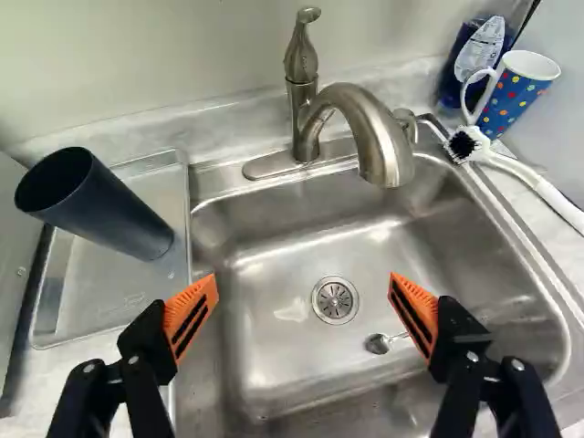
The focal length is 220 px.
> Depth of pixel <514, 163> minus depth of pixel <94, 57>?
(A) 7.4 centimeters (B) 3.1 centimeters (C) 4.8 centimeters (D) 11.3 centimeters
A
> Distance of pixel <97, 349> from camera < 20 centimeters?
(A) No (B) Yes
A
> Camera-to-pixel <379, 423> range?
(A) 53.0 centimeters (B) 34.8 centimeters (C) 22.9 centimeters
B
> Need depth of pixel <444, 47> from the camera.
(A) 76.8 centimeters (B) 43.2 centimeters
B
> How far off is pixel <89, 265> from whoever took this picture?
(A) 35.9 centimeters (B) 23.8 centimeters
A
